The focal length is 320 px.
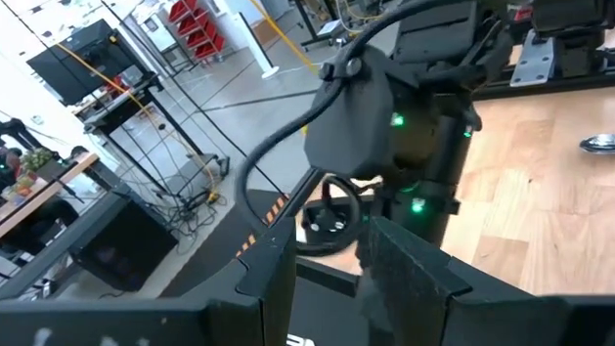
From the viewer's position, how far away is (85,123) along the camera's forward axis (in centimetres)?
246.9

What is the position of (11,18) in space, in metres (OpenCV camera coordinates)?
(-3.073, -1.607, 3.286)

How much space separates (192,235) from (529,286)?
2469 millimetres

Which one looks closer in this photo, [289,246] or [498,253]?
[289,246]

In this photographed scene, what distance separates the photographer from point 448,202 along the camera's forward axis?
0.229 m

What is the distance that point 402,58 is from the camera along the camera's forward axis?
0.800ft

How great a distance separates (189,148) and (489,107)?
3161 mm

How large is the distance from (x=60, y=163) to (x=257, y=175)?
1.388 meters

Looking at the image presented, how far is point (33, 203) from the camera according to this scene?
204.5 centimetres

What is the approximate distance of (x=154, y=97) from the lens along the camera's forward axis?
2.811 m

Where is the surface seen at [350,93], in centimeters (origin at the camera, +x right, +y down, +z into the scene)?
(2.5, -4.7, 18.7)

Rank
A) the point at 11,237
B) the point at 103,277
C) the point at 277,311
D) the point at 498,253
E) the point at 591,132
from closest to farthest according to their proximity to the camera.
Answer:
1. the point at 277,311
2. the point at 498,253
3. the point at 591,132
4. the point at 103,277
5. the point at 11,237

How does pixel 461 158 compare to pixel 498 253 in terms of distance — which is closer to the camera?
pixel 461 158

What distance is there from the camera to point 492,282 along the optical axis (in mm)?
60

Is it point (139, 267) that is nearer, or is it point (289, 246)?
point (289, 246)

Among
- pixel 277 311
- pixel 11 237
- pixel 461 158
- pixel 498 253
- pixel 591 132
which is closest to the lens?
pixel 277 311

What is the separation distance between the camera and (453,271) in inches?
2.57

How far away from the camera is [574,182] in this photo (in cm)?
36.4

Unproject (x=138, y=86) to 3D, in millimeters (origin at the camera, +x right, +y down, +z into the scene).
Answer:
(-1354, -692, 2524)

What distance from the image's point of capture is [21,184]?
218.2cm

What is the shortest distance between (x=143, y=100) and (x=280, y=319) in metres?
2.986

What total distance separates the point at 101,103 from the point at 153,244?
1205 millimetres

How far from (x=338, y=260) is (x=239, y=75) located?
5410 mm
